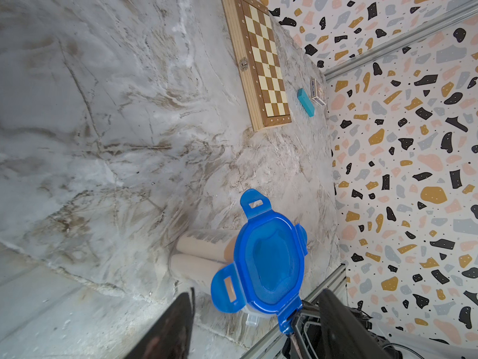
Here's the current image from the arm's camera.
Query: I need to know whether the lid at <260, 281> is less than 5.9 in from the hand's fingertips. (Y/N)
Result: Y
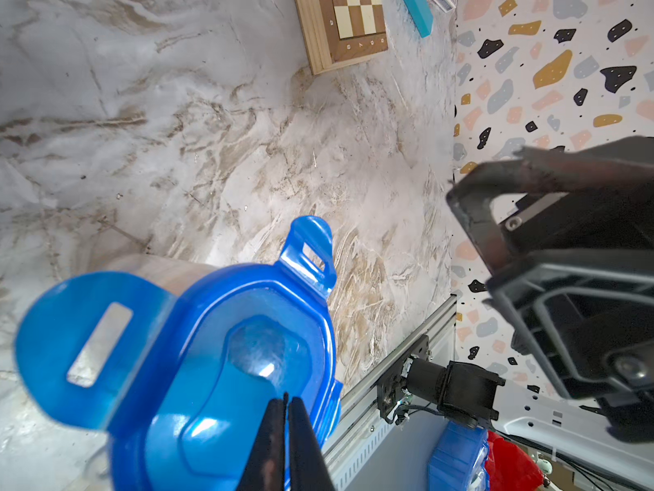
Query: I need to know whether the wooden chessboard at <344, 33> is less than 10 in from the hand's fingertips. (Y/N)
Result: N
